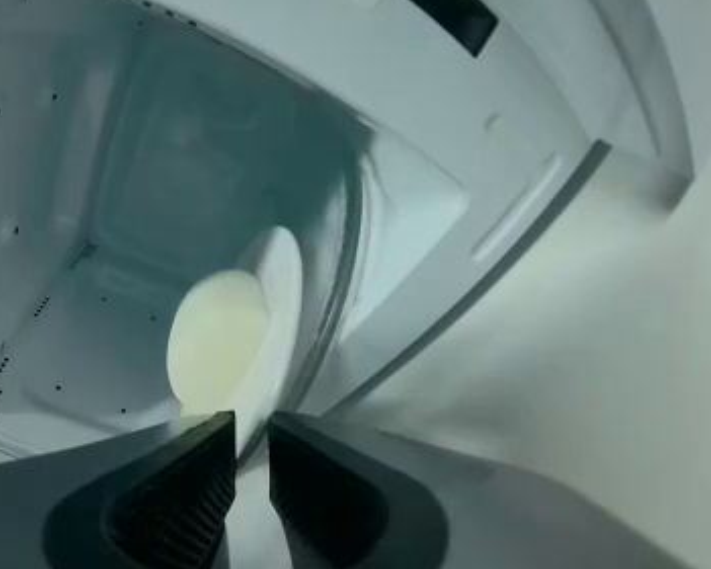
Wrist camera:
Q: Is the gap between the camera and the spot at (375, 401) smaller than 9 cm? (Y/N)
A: N
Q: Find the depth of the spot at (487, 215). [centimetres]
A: about 9.6 cm
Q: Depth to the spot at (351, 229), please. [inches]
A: about 4.7 in
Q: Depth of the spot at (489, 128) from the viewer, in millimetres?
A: about 77 mm
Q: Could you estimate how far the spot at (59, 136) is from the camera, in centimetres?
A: about 15.4 cm
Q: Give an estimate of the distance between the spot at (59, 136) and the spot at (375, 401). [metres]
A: about 0.306 m
